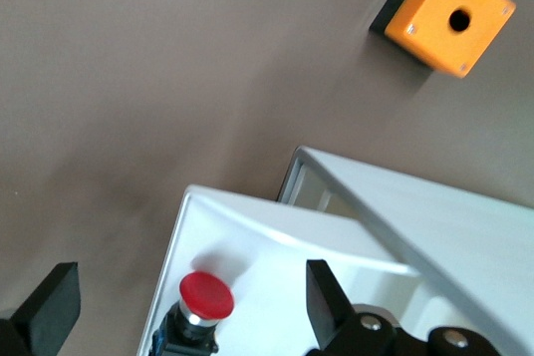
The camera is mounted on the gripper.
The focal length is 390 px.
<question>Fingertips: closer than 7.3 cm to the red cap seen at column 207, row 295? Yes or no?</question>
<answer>No.</answer>
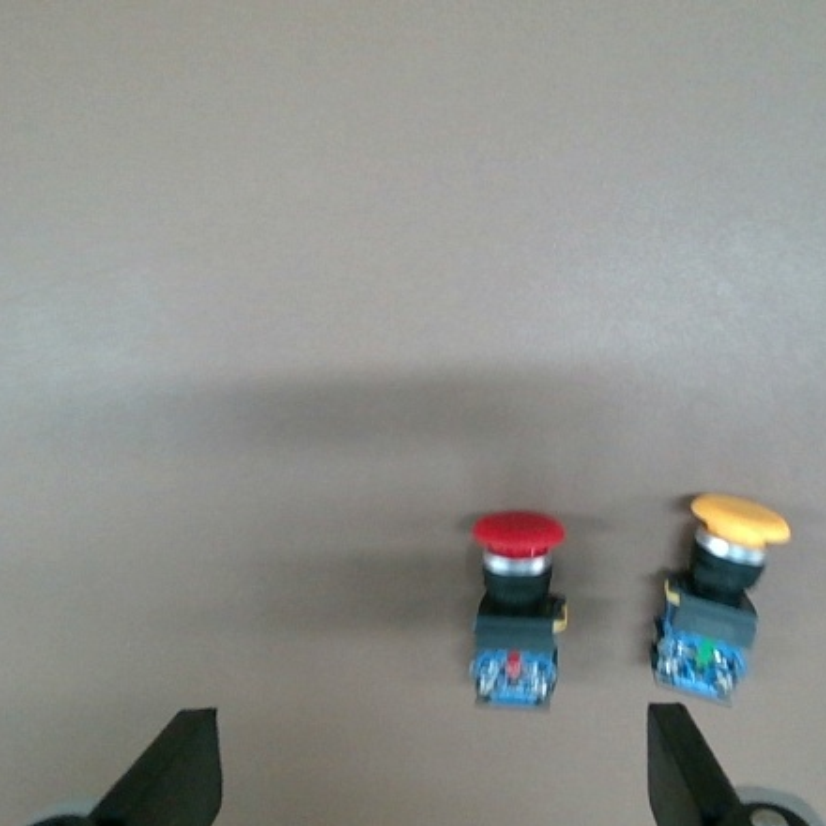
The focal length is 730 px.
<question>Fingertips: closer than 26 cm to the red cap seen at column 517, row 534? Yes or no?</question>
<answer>Yes.</answer>
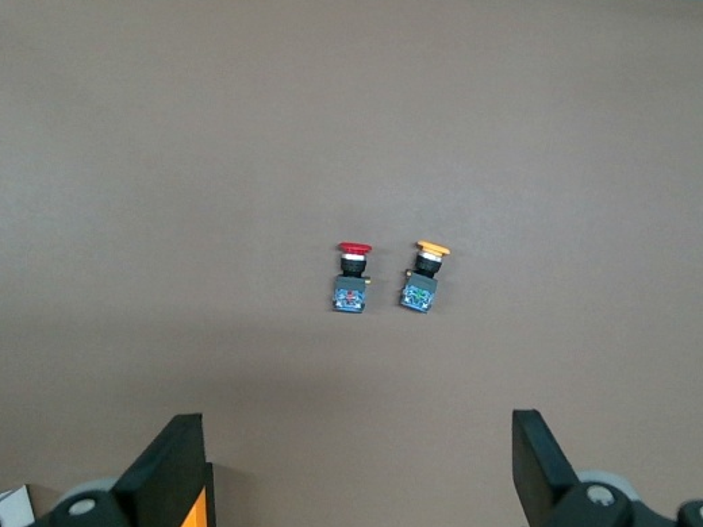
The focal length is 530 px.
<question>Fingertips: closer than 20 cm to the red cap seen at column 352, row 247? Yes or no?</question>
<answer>No.</answer>
